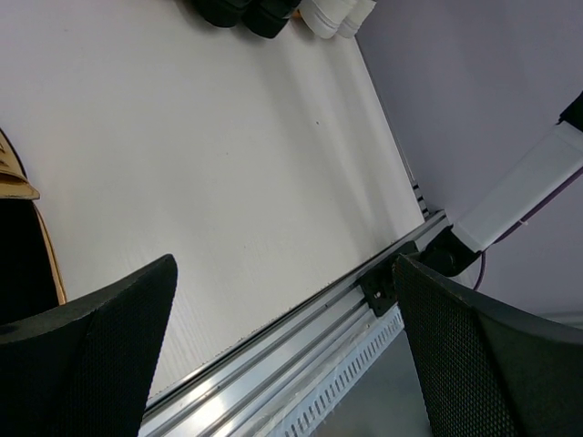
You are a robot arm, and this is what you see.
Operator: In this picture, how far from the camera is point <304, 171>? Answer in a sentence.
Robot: It's 538 millimetres away.
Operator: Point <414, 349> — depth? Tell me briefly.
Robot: 127 millimetres or so.
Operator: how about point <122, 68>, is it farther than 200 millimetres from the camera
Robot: yes
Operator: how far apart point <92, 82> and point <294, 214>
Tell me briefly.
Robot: Around 281 millimetres.
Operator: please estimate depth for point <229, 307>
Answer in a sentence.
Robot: The depth is 389 millimetres.
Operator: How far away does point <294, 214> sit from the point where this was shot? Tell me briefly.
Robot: 499 millimetres or so.
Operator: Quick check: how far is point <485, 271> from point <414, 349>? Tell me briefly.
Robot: Roughly 819 millimetres.
